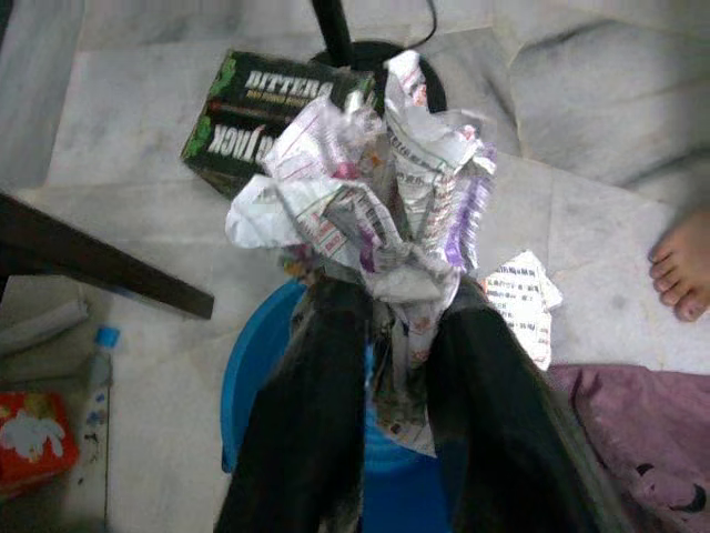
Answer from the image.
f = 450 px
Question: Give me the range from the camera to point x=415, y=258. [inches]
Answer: 2.9 inches

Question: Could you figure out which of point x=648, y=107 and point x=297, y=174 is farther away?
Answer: Point x=648, y=107

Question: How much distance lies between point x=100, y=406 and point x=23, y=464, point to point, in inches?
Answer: 4.6 inches

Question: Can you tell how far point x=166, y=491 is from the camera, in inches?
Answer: 25.2 inches

